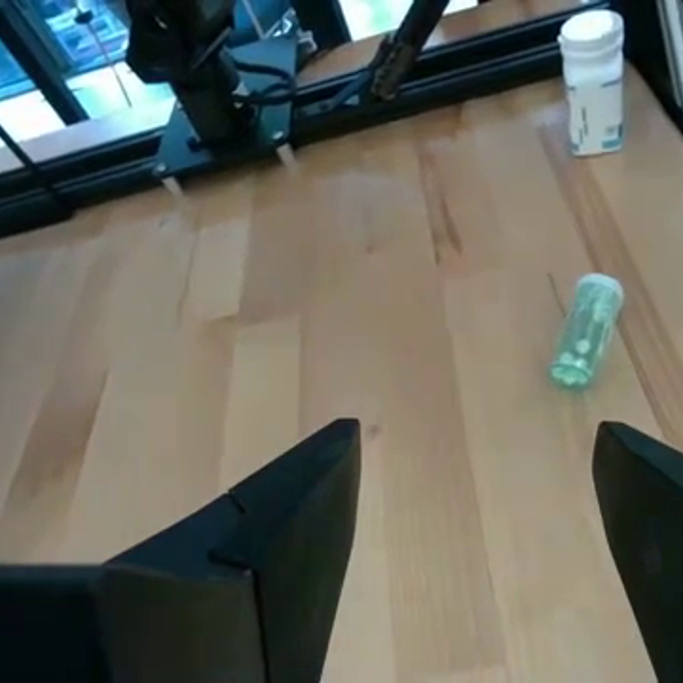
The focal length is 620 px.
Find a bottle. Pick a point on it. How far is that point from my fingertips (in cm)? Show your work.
Where the fingertips would meet: pixel (481, 454), depth ≈ 11.0 cm
Bottle: pixel (590, 321), depth ≈ 32.8 cm
Forward = object depth - fingertip depth = 32.8 - 11.0 = 21.8 cm
Right of the fingertips ≈ 7.8 cm
Down from the fingertips ≈ -3.3 cm
Straight-line distance = sqrt(forward^2 + right^2 + down^2) = sqrt(21.8^2 + 7.8^2 + (-3.3)^2) = 23.4 cm
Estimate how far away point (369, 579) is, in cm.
28.9
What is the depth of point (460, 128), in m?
0.506
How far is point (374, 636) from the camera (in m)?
0.272
